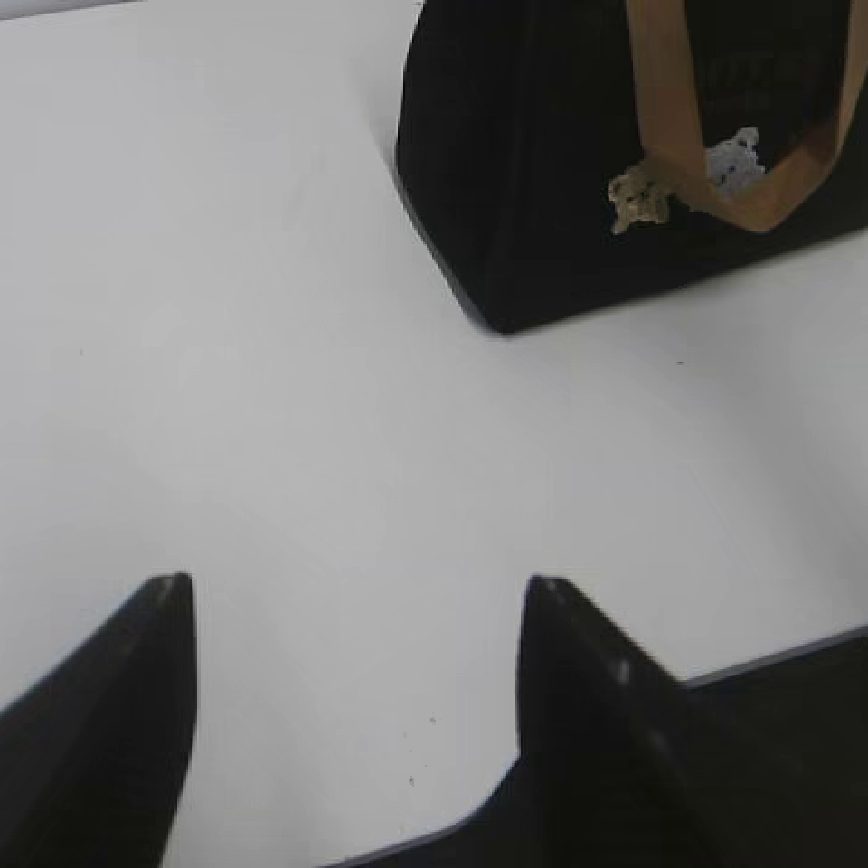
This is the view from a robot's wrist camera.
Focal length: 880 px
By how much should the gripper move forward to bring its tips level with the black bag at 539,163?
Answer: 10.8in.
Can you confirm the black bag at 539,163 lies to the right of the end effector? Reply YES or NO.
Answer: YES
